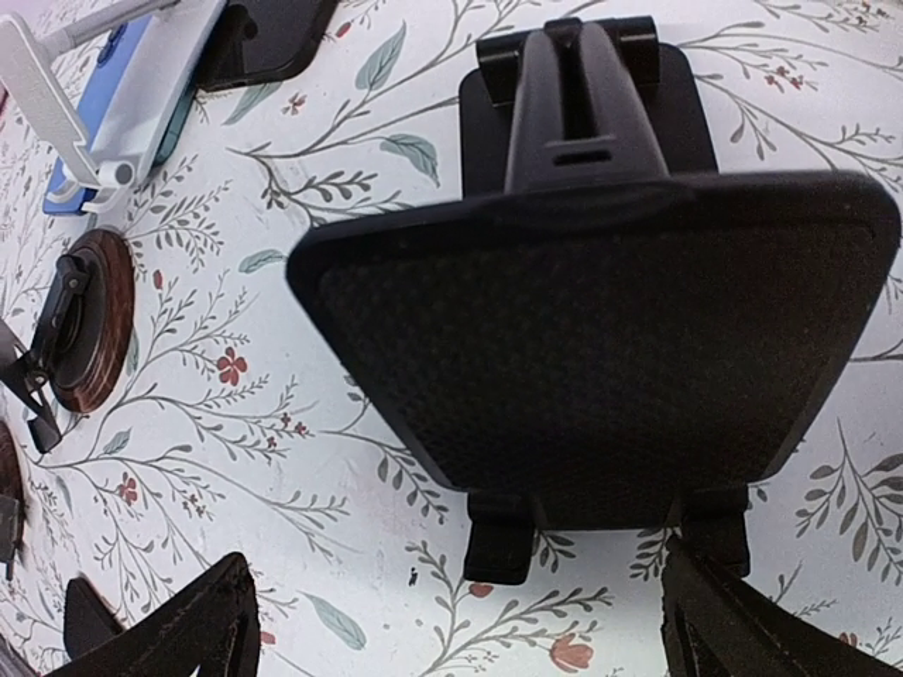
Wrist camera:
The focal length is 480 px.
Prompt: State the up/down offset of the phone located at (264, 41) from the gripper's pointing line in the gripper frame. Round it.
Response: Around 5 inches up, I think.

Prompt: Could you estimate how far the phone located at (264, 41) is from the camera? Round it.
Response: About 7 inches.

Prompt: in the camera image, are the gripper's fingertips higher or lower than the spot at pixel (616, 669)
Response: In the camera image, the gripper's fingertips appear higher than the spot at pixel (616, 669).

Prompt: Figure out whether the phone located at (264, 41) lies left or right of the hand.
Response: I'm going with left.

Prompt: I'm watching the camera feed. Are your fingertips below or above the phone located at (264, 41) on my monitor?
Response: In the picture, the fingertips are below the phone located at (264, 41).

